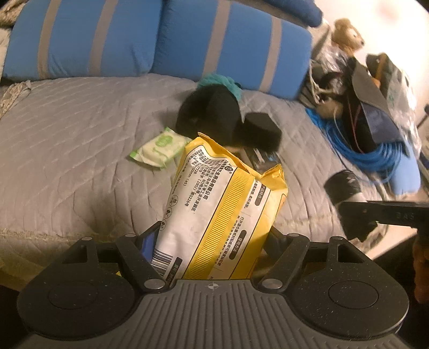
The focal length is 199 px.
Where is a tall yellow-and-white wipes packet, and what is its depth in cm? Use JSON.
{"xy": [222, 204], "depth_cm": 11.7}
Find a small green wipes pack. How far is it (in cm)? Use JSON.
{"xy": [158, 148], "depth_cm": 32.6}
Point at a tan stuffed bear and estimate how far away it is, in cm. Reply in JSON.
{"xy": [347, 34], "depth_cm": 66.7}
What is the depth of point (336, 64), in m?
0.64
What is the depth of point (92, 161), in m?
0.30
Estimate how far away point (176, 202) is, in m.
0.12
